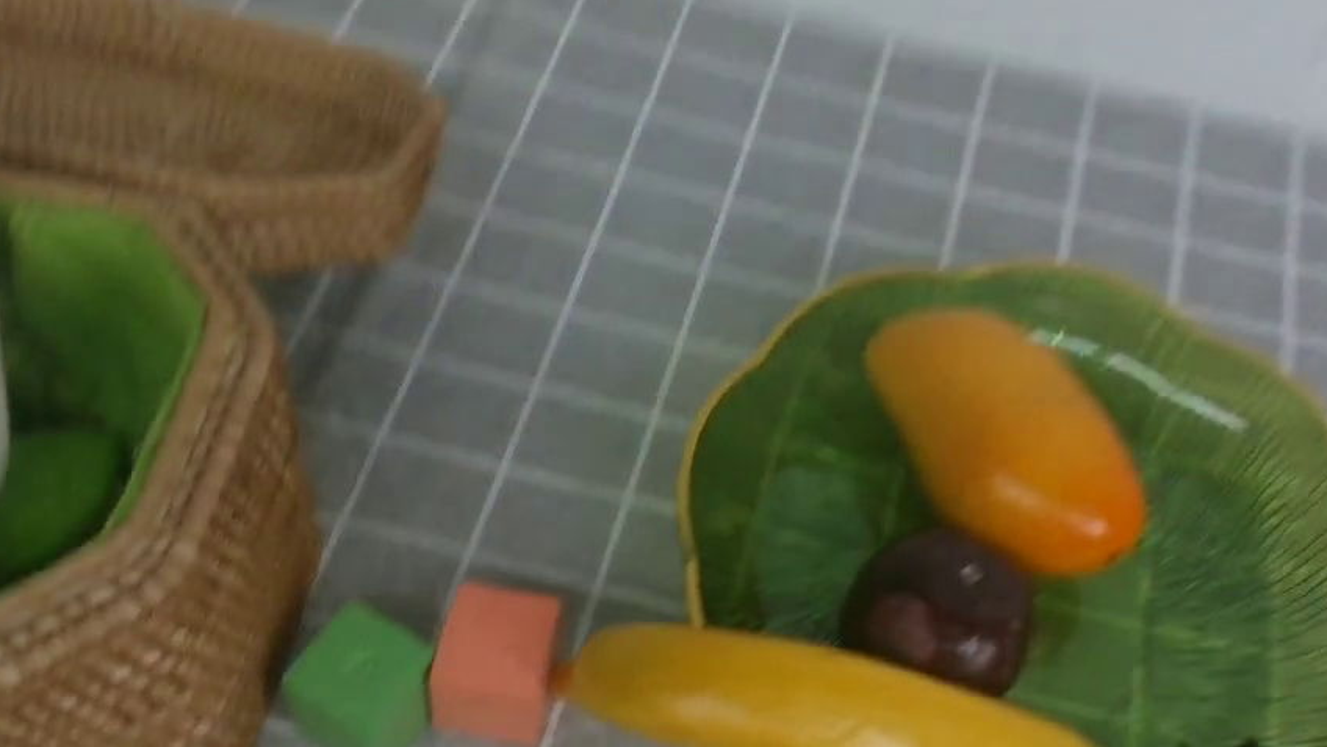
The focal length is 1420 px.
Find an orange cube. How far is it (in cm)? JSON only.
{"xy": [496, 644], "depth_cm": 47.6}
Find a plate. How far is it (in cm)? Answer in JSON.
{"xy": [1233, 639], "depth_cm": 52.1}
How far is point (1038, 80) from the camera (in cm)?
73.3
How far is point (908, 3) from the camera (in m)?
0.721
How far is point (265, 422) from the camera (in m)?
0.433
